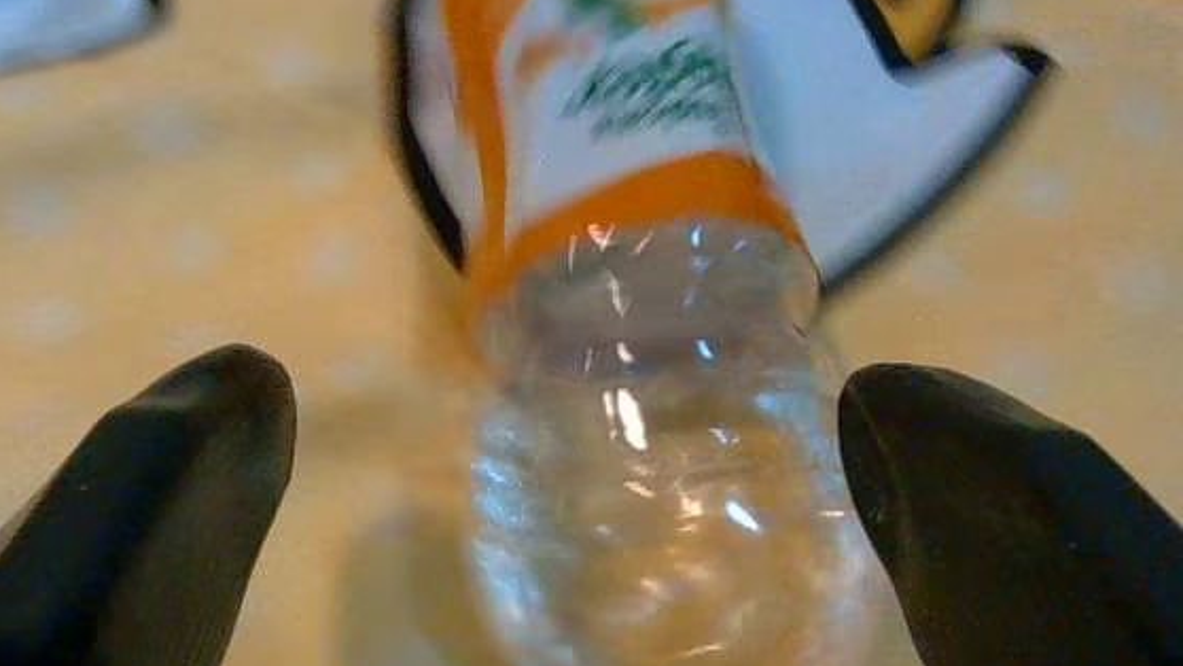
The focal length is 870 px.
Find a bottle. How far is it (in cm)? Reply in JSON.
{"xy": [677, 565], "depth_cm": 11.5}
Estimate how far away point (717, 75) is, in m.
0.131
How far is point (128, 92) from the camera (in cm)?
17.5
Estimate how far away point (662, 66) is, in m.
0.130
